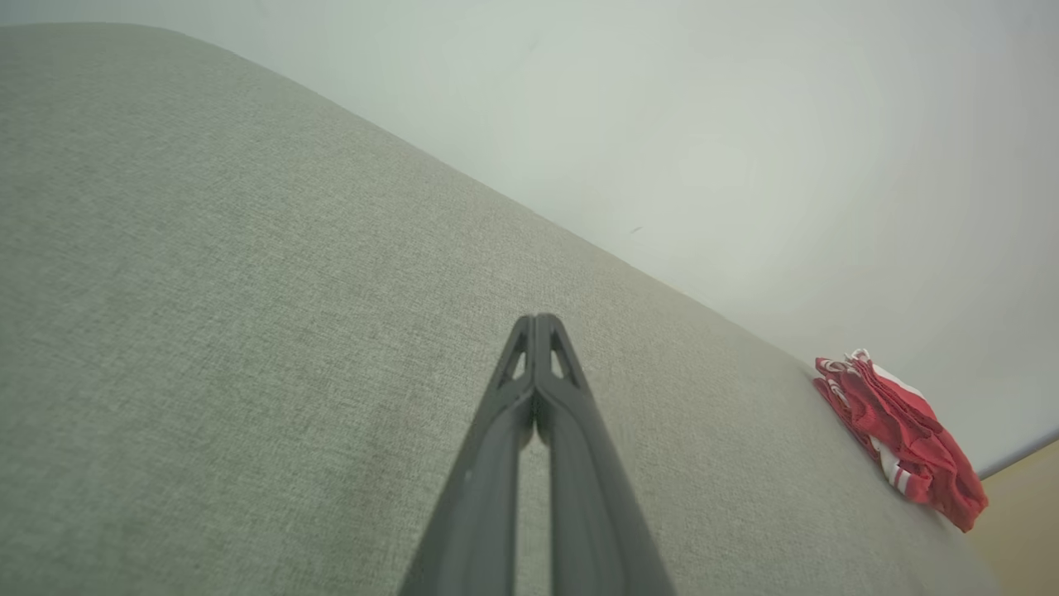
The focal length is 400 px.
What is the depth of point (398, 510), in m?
0.158
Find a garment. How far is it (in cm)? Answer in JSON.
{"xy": [880, 406], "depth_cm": 43.4}
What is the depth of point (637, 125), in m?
0.560
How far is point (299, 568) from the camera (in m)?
0.130
